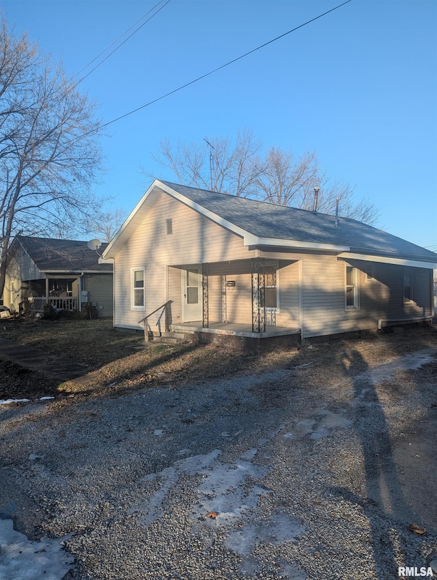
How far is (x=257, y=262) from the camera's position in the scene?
11.6 meters

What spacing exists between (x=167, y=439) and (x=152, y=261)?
10.1 m

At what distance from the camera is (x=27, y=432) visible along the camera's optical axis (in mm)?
5406

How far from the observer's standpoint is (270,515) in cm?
323

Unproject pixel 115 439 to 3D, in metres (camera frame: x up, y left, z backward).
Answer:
(-1.82, 1.26, -5.07)

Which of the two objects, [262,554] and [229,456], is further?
[229,456]

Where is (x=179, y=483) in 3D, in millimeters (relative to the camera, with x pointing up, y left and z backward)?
(-1773, 353, -3816)

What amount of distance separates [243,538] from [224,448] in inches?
67.8

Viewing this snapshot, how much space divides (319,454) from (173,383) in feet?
13.3

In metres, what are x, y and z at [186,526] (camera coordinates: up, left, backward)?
(-1.76, 0.24, -3.11)

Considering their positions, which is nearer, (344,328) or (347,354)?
(347,354)

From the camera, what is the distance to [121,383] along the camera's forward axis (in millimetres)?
8062

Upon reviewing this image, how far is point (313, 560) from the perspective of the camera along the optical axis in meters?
2.67

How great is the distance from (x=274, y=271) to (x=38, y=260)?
671 inches

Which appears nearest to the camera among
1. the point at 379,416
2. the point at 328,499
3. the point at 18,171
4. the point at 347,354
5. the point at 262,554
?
the point at 262,554

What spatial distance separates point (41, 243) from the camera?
26.9 metres

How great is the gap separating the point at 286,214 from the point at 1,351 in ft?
33.1

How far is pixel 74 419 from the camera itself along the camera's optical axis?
232 inches

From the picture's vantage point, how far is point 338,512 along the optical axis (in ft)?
10.6

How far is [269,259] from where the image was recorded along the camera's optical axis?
39.2 ft

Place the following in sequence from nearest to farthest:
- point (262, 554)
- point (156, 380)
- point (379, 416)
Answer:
1. point (262, 554)
2. point (379, 416)
3. point (156, 380)

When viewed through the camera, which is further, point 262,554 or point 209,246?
point 209,246

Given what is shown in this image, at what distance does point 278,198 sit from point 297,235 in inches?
864
